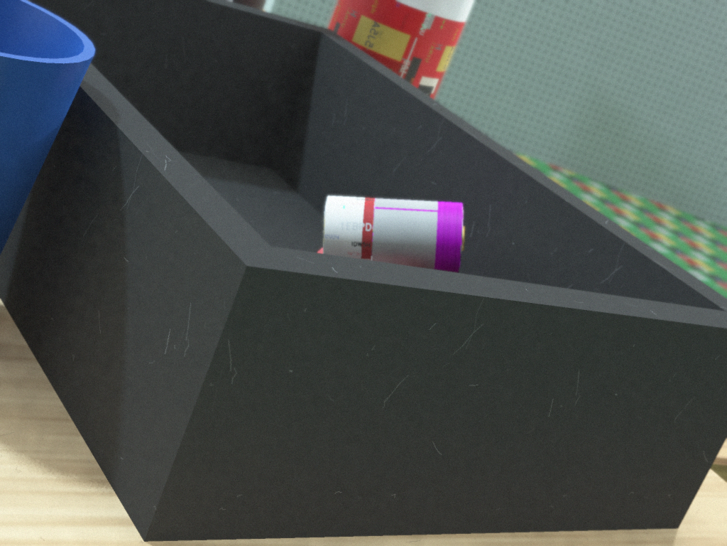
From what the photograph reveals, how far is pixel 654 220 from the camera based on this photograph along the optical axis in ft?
12.992

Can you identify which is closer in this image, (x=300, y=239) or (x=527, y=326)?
(x=527, y=326)

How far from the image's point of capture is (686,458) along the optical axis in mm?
405

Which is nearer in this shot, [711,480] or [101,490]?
[101,490]

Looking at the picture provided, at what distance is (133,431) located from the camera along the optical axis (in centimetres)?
31.2

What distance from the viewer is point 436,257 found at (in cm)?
45.4

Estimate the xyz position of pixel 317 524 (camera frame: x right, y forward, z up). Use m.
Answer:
(-0.012, 0.331, -0.066)

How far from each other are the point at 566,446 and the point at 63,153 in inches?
6.67

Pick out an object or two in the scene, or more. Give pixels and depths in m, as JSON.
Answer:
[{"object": "battery", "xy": [395, 231], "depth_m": 0.452}]

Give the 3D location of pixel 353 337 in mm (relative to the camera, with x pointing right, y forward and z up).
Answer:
(-2, 305, -16)

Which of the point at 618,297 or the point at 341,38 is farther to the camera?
the point at 341,38

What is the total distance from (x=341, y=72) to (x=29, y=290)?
24.9 cm

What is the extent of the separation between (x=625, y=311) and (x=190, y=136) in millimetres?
291

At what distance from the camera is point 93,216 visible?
0.344 metres

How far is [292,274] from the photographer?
0.939 feet

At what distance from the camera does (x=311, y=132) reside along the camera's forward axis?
1.965ft

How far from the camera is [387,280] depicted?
305 millimetres

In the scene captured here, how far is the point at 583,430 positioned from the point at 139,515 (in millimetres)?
136
